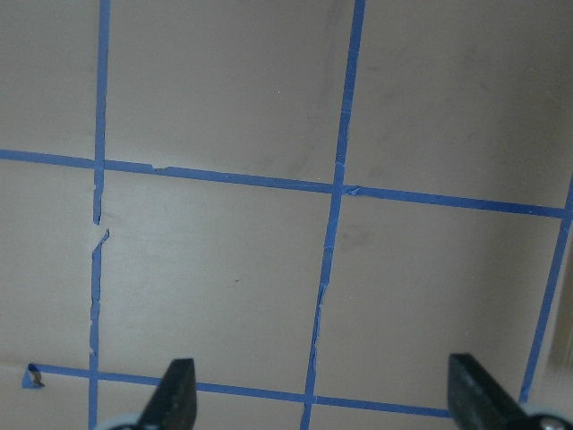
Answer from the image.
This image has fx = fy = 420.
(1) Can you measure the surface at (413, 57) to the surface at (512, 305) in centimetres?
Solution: 27.6 centimetres
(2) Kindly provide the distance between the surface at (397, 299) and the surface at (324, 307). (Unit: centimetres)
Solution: 7.8 centimetres
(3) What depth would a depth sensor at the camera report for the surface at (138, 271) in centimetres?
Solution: 43.9 centimetres
